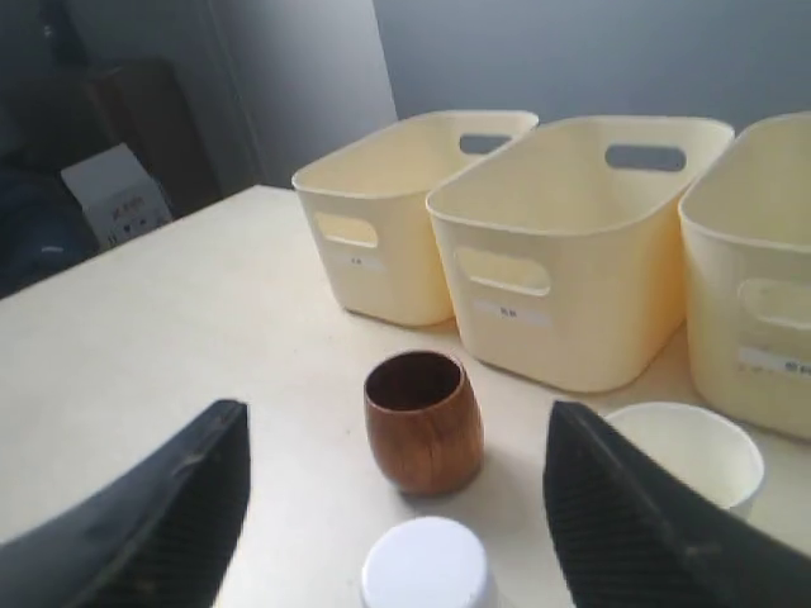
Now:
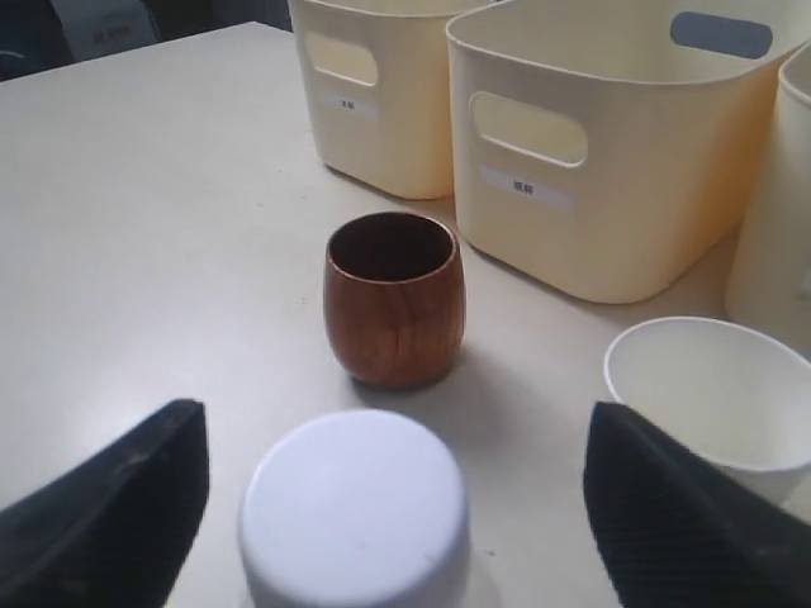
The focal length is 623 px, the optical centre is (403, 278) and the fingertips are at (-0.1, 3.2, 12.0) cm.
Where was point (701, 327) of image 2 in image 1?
[662, 408]
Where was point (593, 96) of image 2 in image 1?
[546, 246]
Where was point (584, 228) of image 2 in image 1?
[563, 338]
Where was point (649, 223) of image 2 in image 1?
[612, 327]
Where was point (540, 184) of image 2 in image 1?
[521, 309]
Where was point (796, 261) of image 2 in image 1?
[729, 343]
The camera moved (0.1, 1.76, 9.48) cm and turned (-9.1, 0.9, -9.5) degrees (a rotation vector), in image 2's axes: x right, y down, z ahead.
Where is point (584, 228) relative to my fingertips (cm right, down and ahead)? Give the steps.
In image 1: (563, 338)
Lens distortion: small
With the camera's turn undone = (563, 338) rotated by (9.1, -0.9, 9.5) degrees = (548, 264)
Shift in x = 548 − 584 = -36 px
Pixels from centre = 548 − 403 = 145 px
Depth = (focal length × move right − pixels from centre × move ahead) / shift = (623 × 0.1 − 145 × 9.48) / (-36) = (62.3 − 1374.6) / (-36) = -1312.3 / (-36) = 36.5 cm
Right of the camera = (x − centre x) × depth / focal length = (584 − 403) × 36.5 / 623 = 10.6 cm
Down from the camera = (y − centre y) × depth / focal length = (228 − 278) × 36.5 / 623 = -2.9 cm
Offset = (right, down, depth) − fingertips = (10.6, -2.9, 36.5) − (-0.1, 3.2, 12.0) = (10.7, -6.1, 24.5) cm
Between the fingers? no
